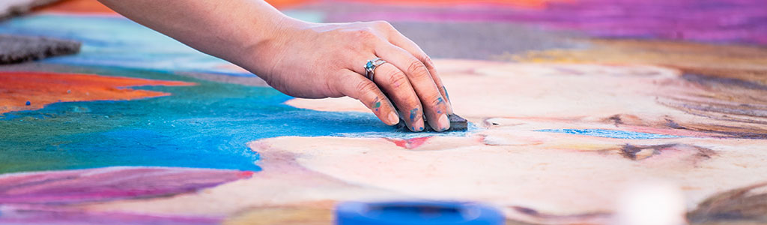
Operator: Can you tell how far the chalk stick @ (453, 124) is from the camera? Reply in plain English.
Robot: About 1.183m from the camera.
Operator: What's the distance to point (243, 56) from the camera position? Reply in plain English.
Robot: Depth: 1.231m.
Operator: What's the camera's distance to point (416, 82)? Reply in plain English.
Robot: 1.163m.
